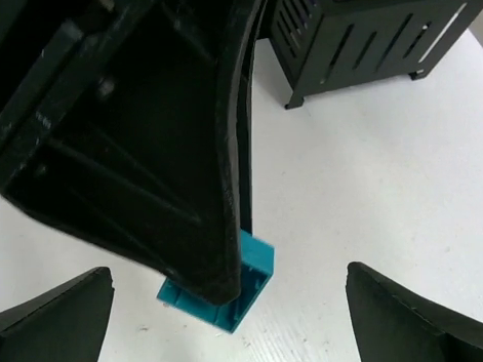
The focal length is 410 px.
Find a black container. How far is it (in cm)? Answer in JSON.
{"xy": [386, 31], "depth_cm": 36.9}
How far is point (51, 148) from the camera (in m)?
0.10
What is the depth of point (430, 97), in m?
0.48
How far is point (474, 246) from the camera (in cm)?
41.6
